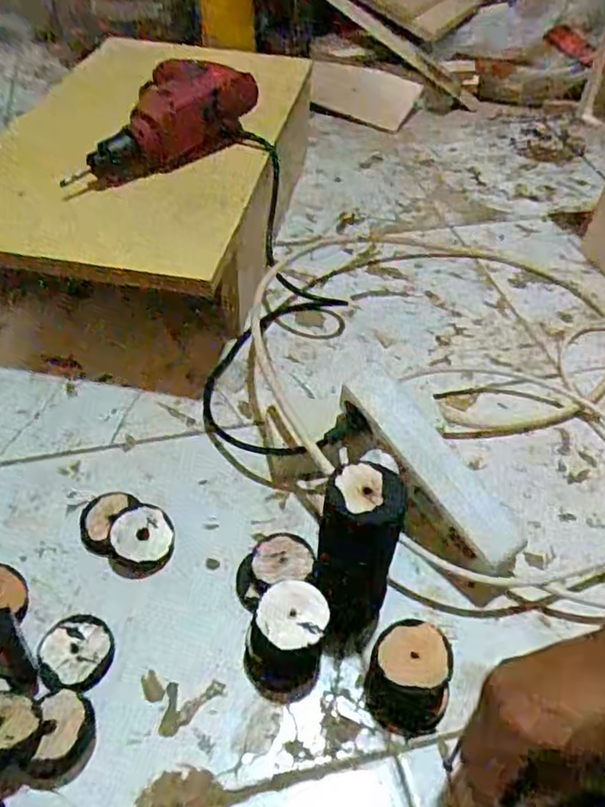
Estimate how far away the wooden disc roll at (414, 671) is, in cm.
43.7
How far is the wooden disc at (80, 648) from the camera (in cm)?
45.4
